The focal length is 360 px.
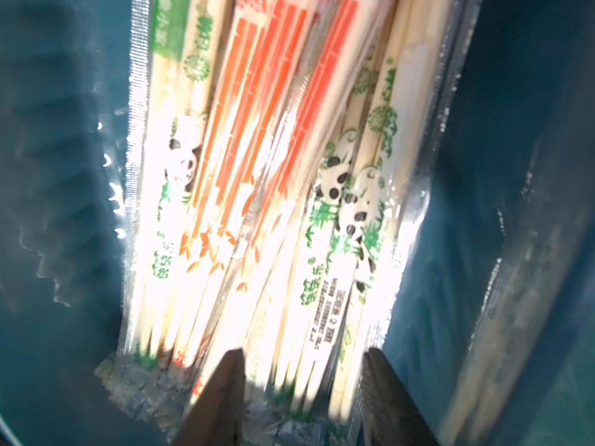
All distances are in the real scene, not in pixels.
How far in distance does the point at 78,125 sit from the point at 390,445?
0.138m

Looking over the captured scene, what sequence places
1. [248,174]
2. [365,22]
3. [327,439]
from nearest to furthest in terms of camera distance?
[365,22] < [248,174] < [327,439]

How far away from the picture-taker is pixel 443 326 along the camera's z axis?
0.469 feet

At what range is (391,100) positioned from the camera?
0.301ft

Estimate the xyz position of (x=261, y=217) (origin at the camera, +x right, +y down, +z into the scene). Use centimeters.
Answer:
(-1.2, -0.2, 12.1)

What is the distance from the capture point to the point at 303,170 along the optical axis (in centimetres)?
10.9

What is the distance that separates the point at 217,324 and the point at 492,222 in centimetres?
10.9

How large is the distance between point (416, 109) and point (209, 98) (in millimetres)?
59

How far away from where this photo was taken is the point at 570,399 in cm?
14.7

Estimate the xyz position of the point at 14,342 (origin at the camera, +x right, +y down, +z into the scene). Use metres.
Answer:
(-0.108, 0.041, 0.141)

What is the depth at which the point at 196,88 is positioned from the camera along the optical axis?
4.10 inches

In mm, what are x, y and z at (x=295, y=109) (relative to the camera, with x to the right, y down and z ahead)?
(0, -30, 99)

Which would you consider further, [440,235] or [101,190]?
[101,190]

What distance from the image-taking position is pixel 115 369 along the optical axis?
17.9cm

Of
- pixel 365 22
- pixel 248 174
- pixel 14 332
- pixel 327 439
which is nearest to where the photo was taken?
pixel 365 22

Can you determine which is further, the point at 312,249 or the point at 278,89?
the point at 312,249

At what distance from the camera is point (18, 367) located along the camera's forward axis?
14.5 cm

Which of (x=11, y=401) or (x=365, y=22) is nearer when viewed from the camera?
(x=365, y=22)

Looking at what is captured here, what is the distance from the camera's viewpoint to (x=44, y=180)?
0.130 m

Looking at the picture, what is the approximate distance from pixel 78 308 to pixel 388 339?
13.4 cm

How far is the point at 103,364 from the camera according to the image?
0.179 metres

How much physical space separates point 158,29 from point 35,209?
0.261 ft

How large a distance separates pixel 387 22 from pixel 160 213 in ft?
0.308
